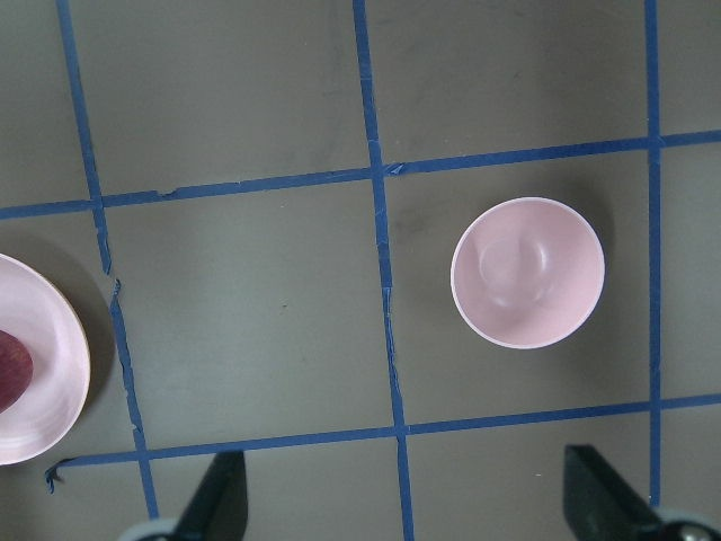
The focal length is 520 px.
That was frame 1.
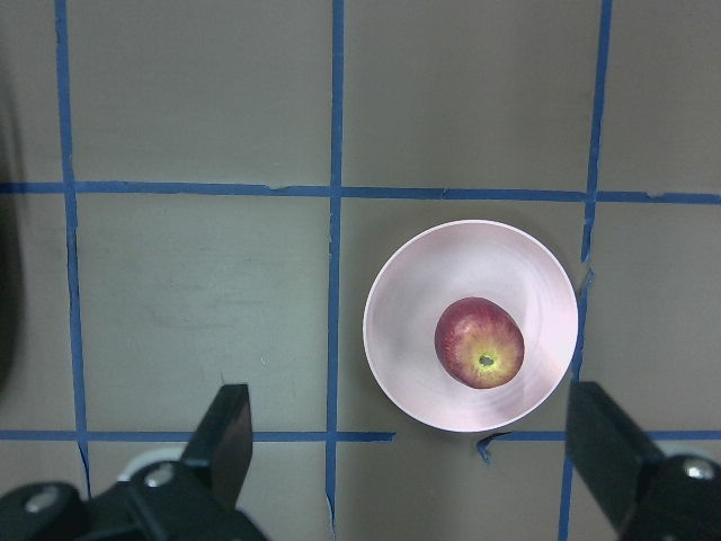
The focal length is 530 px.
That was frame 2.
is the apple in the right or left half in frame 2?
right

